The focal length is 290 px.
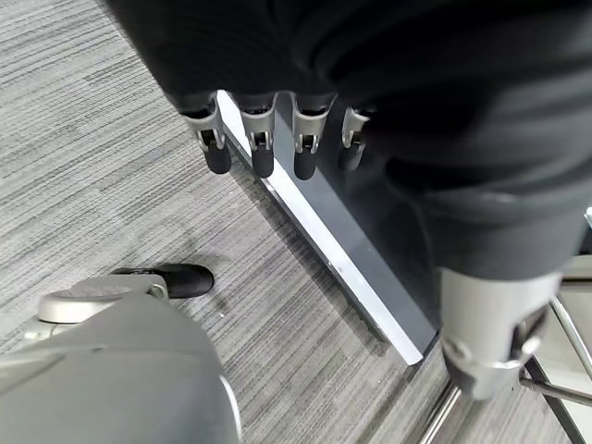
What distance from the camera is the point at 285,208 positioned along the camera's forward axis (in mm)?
522

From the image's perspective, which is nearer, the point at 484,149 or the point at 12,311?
the point at 484,149

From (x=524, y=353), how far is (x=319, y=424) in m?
0.690

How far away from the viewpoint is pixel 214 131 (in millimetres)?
130

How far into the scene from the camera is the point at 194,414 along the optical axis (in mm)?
150

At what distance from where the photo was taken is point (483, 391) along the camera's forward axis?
0.087 meters

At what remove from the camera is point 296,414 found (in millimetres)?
629

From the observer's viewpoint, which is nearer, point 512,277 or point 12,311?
point 512,277

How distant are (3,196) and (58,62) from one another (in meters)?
0.268

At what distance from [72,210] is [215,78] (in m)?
0.598

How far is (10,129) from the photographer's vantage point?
495 mm

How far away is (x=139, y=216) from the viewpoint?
557mm

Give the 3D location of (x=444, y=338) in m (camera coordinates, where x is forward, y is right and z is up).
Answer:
(0.083, 0.041, -0.029)

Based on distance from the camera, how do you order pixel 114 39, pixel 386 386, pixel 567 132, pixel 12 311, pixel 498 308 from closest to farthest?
1. pixel 567 132
2. pixel 498 308
3. pixel 12 311
4. pixel 114 39
5. pixel 386 386

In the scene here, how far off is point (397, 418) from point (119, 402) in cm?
77.6

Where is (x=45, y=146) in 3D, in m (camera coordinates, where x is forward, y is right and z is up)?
(0.513, -0.454, 0.162)

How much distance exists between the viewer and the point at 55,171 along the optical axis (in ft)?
1.685

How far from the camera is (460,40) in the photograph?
1.63 inches

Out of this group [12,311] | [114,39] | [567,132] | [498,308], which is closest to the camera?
[567,132]

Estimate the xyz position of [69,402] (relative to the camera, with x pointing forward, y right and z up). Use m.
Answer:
(0.126, -0.101, -0.072)

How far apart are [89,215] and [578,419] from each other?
1.541 m

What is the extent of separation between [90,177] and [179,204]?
0.158 metres

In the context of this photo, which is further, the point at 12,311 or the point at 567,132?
the point at 12,311
